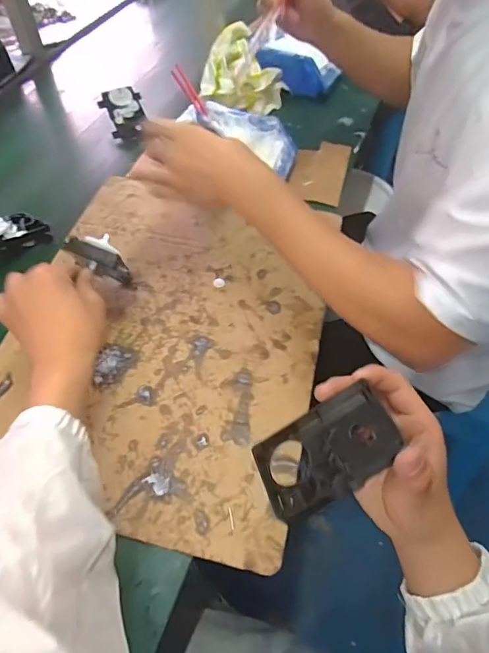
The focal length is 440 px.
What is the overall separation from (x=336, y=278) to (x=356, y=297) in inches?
1.08

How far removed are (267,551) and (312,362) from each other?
8.55 inches

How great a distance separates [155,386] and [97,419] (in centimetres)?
7.2

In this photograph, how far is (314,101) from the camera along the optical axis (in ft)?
3.050

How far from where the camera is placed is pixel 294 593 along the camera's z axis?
3.251 feet

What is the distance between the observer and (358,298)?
430 mm

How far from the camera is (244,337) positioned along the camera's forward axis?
557 mm

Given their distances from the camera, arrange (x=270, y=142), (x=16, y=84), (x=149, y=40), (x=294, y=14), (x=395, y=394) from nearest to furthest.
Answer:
(x=395, y=394)
(x=294, y=14)
(x=270, y=142)
(x=16, y=84)
(x=149, y=40)

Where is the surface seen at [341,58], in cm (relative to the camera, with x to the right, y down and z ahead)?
(15.1, -41.6, 68.4)

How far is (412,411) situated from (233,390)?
0.749 ft

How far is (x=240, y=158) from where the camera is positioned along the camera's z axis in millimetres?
472

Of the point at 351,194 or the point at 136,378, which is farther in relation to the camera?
the point at 351,194

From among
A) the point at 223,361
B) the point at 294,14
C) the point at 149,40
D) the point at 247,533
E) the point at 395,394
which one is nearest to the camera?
the point at 395,394

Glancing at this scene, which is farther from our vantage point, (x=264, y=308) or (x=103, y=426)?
(x=264, y=308)

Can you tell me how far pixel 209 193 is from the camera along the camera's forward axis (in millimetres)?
485

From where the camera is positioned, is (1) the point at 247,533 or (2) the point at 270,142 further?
(2) the point at 270,142

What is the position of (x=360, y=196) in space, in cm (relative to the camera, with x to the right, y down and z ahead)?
(34.8, -38.9, 131.6)

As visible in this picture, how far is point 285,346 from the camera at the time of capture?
549mm

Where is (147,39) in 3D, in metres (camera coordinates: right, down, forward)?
(-0.250, -0.739, 1.133)

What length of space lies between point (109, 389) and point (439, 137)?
1.476 ft

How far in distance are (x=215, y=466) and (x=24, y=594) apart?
22.2 cm

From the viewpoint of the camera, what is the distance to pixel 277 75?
89.8cm

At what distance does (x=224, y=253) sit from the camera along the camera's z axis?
0.641 meters
